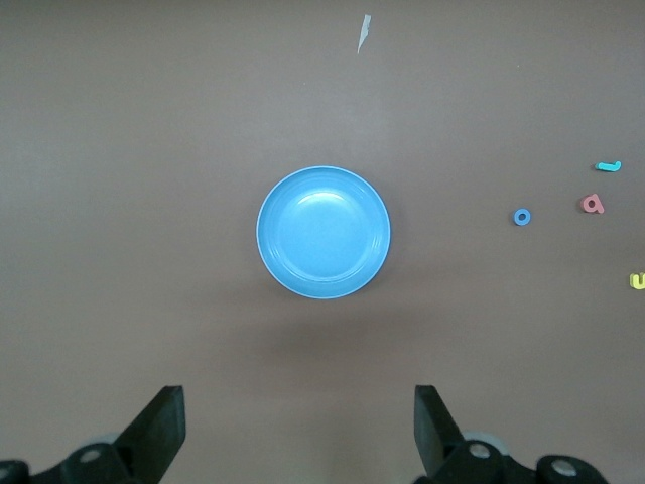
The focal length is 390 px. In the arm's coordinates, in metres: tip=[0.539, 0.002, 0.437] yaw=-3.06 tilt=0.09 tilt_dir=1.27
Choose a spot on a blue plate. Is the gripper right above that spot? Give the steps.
Blue plate: at (325, 232)
Going straight down, the gripper lands at: (328, 237)
Error right in the picture ≈ -0.006 m
Error up in the picture ≈ 0.008 m
Picture right, in the arm's axes = (cos(yaw), sin(yaw)) = (cos(-3.06), sin(-3.06)) = (-0.997, -0.082)
Picture up, in the arm's axes = (-sin(yaw), cos(yaw)) = (0.082, -0.997)
Move = error right · picture right + error up · picture up = -0.006 · (-0.997, -0.082) + 0.008 · (0.082, -0.997) = (0.007, -0.007) m
Goal = tip + move = (0.539, 0.002) + (0.007, -0.007) = (0.546, -0.005) m
Distance to move = √(0.007² + (-0.007)²) = 0.010 m
Lined up (within 0.02 m)? 0.010 < 0.02, so yes
